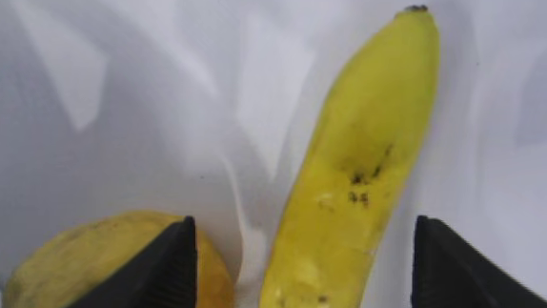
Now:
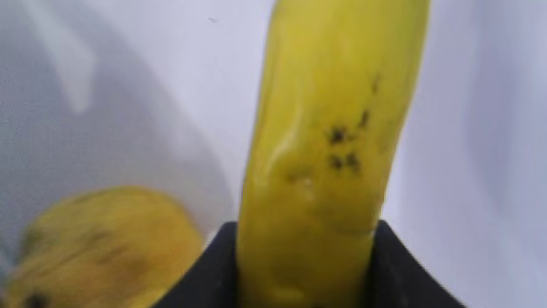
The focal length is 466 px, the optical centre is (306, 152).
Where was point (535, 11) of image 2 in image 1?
out of view
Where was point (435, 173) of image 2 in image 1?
[541, 158]
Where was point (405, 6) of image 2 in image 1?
moved
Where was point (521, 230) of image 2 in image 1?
out of view
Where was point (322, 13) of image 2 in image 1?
moved
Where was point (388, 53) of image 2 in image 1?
moved
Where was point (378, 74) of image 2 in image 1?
moved
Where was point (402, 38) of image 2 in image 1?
moved
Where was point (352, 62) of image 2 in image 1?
moved
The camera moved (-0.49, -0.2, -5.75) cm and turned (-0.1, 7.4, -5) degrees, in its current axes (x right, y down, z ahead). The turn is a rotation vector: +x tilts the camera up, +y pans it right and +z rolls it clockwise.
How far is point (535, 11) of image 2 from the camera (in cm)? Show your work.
Same point in image 1: out of view, so can't triangulate
Depth ≈ 20.2 cm
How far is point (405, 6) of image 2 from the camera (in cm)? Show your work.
Same point in image 1: it moved, so can't triangulate
Depth ≈ 8.8 cm
